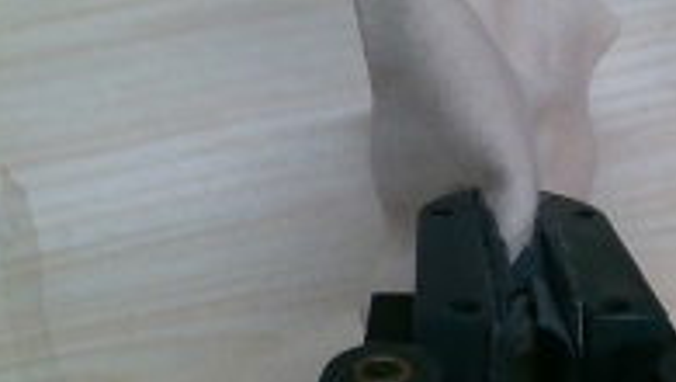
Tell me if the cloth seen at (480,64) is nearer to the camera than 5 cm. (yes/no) no
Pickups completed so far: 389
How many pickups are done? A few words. 389 pickups
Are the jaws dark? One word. Yes
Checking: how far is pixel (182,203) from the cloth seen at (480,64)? 11.3 cm
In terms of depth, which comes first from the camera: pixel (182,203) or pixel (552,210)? pixel (552,210)
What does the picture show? A black gripper pinches a pale piece of fabric above a light wood-grain surface.
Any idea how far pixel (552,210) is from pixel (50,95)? 15.4 cm
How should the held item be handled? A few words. Grip firmly, lift without snagging.
